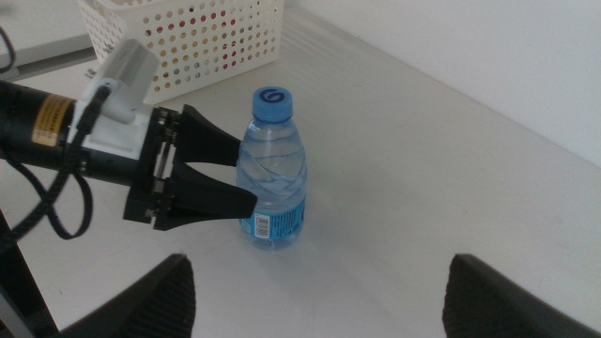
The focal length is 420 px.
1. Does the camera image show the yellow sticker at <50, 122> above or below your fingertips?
In the camera image, the yellow sticker at <50, 122> is above the fingertips.
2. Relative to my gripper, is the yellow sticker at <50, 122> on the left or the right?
The answer is left.
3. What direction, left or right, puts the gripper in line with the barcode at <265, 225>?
Left!
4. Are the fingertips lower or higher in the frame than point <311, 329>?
The fingertips are higher in the frame.
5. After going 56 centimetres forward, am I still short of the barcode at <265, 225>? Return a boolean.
False
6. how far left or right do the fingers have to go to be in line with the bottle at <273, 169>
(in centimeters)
Around 3.0 centimetres to the left.
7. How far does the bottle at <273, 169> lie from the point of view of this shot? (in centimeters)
Looks like 34.7 centimetres.
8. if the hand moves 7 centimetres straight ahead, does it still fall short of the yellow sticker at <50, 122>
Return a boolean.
True
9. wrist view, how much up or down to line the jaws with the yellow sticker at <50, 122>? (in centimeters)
Target offset 0.3 centimetres up.
